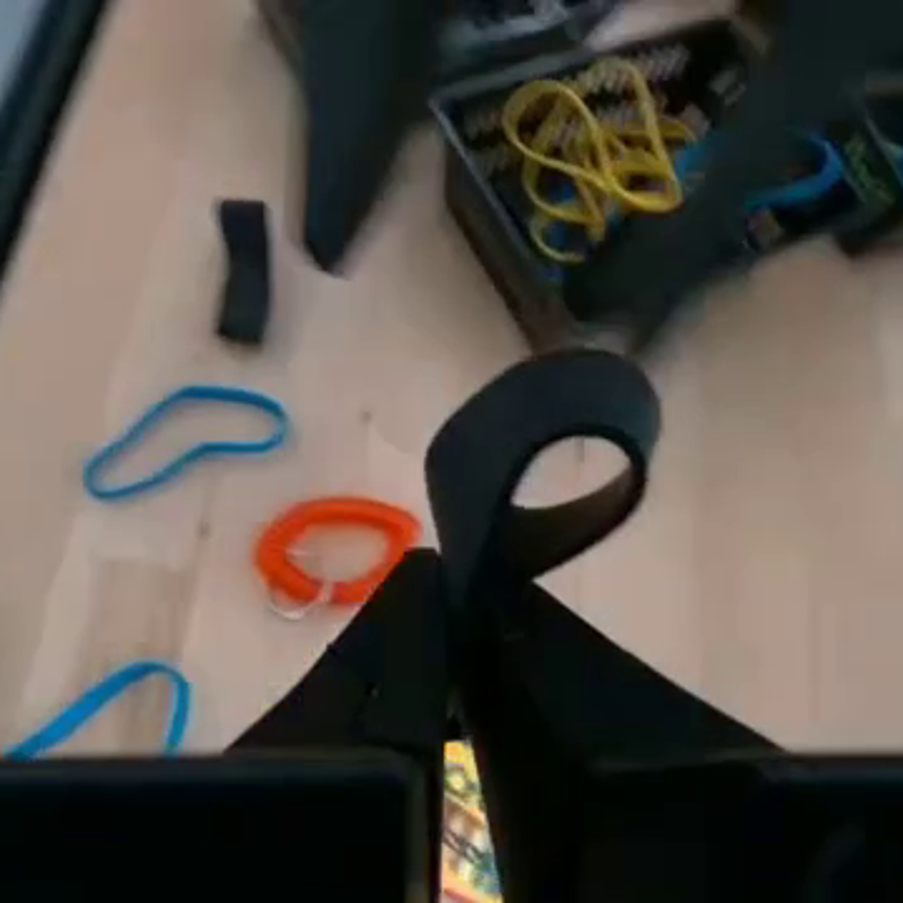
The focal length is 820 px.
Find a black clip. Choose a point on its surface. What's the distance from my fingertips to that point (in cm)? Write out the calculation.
Where the fingertips would meet: pixel (459, 586), depth ≈ 10.9 cm
Black clip: pixel (239, 262), depth ≈ 31.9 cm
Ahead = object depth - fingertip depth = 31.9 - 10.9 = 21.0 cm
Right of the fingertips ≈ -6.6 cm
Down from the fingertips ≈ -9.1 cm
Total distance = √(ahead² + right² + down²) = √(21.0² + (-6.6)² + (-9.1)²) = 23.8 cm
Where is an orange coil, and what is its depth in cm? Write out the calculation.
Location: (337, 550)
Edges: (337, 497), (337, 603)
Apparent size = 603 - 497 = 106 px
True size ≈ 3.8 cm
Depth = focal length · true size / apparent size = 820 · 3.8 / 106 = 29.4 cm
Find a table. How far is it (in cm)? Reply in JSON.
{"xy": [886, 553], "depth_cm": 33.7}
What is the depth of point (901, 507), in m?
0.35
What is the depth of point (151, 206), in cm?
33.5
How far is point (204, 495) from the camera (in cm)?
29.6
